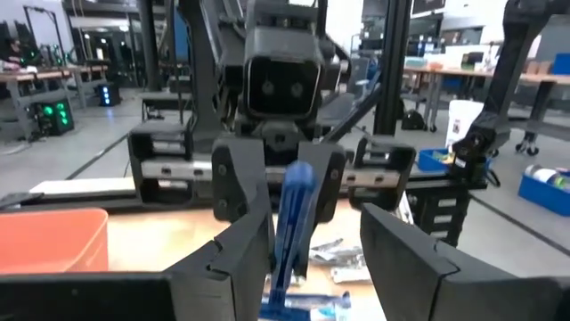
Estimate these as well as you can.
the toothbrush at 292,214 camera range: 10 centimetres
